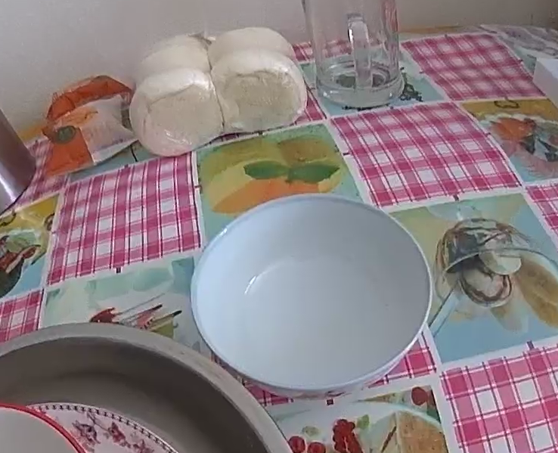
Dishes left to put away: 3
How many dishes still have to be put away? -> 3 dishes
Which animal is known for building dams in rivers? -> The beaver
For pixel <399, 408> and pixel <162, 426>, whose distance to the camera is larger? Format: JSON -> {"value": "pixel <399, 408>"}
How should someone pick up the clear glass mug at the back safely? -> Gently, by its handle
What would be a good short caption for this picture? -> Kitchenware and bread on a colourful tablecloth
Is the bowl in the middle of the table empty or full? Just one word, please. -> Empty
